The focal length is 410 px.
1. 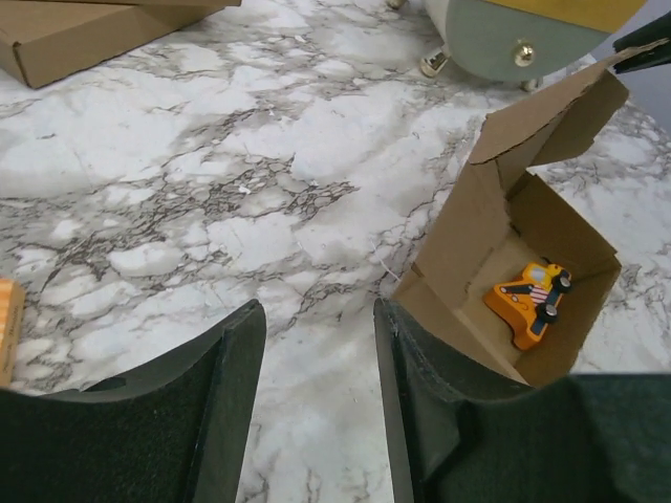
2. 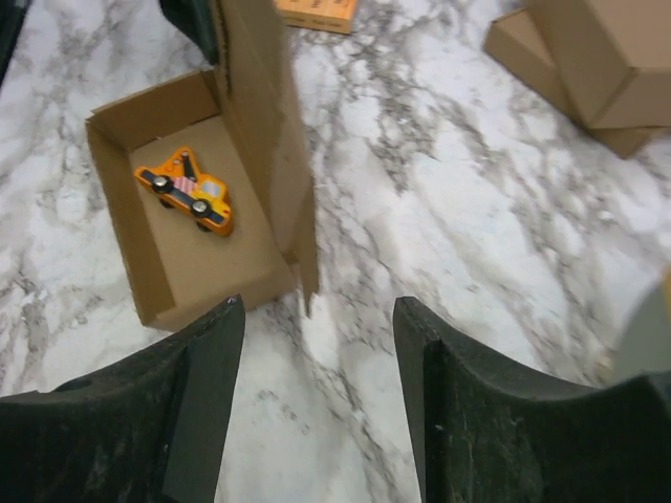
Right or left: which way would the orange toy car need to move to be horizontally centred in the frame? Right
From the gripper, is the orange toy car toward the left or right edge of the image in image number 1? Right
